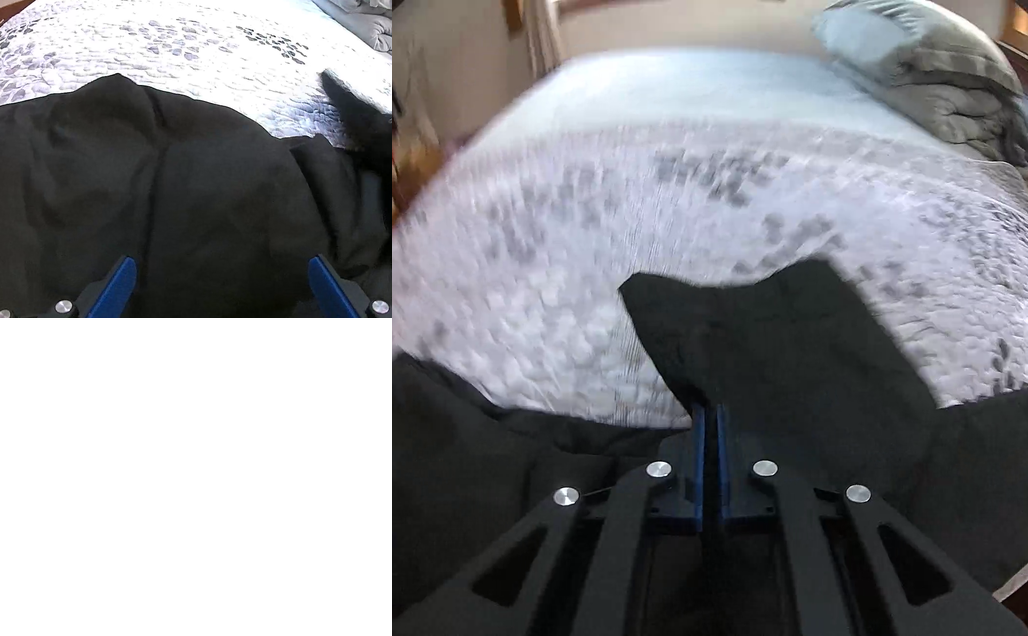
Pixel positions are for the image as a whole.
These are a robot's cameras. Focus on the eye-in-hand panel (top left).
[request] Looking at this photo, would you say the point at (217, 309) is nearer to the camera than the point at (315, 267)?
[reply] No
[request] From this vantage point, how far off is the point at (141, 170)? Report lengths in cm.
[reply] 17.5 cm
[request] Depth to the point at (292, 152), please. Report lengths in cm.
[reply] 20.6 cm
